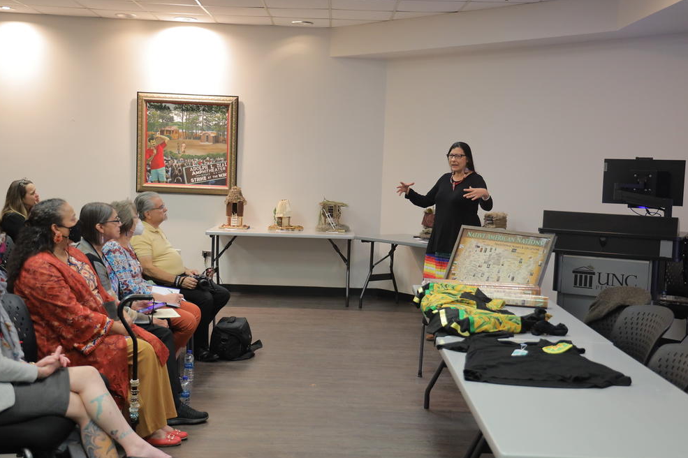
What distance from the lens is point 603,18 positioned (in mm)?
6248

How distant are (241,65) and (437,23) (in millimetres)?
2328

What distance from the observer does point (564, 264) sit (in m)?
4.28

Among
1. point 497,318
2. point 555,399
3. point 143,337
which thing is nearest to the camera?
point 555,399

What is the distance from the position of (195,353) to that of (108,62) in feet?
13.9

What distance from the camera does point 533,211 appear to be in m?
7.06

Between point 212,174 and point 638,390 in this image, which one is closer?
point 638,390

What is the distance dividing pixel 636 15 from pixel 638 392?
15.3ft

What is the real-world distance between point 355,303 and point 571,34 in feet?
11.9

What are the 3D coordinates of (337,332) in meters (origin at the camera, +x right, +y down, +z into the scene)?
(-0.06, 0.96, 6.15)

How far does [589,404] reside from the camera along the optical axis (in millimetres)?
2067

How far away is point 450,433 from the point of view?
376 centimetres

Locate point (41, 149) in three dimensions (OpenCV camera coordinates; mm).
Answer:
(-3530, -933, 7812)

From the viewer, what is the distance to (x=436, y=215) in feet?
17.2

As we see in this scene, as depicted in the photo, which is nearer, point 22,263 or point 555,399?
point 555,399

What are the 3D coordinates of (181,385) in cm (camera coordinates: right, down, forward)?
(-100, 96, 411)

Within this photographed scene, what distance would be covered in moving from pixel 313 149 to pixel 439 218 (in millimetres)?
3046

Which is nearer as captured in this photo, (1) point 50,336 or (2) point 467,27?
(1) point 50,336

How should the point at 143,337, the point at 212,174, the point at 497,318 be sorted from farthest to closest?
the point at 212,174
the point at 143,337
the point at 497,318

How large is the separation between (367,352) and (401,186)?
1.43 metres

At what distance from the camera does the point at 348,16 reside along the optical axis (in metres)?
7.16

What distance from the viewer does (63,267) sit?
10.4ft

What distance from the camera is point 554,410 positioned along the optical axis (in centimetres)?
200
